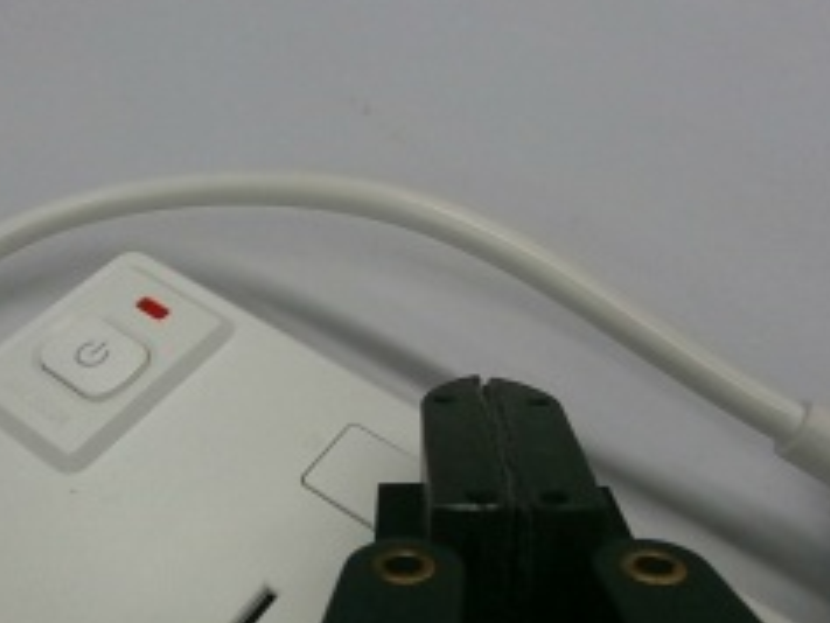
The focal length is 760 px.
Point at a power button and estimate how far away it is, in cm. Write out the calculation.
Pixel: (92, 355)
Edge pixels: (71, 388), (113, 328)
Size in the image = sqrt((113 - 71)^2 + (388 - 328)^2) = 73 px
Actual size: about 1.3 cm
Depth = focal length * actual size / size in the image = 760 * 1.3 / 73 = 13.5 cm
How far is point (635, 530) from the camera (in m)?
0.140
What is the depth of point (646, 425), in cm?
15.4
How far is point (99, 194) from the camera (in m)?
0.163
